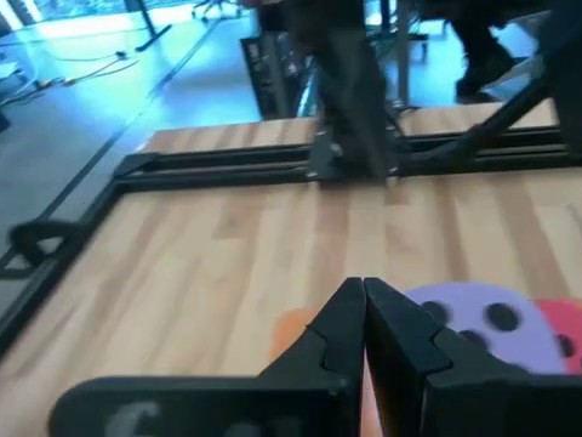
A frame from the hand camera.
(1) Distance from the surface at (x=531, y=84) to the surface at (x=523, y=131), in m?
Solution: 0.111 m
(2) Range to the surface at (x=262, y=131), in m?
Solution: 0.691 m
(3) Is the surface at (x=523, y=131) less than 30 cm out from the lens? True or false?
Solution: False
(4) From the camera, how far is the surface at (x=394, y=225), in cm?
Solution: 46.9 cm
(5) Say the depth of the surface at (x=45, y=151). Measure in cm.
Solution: 284.5 cm
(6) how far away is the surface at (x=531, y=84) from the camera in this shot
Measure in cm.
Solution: 42.8 cm
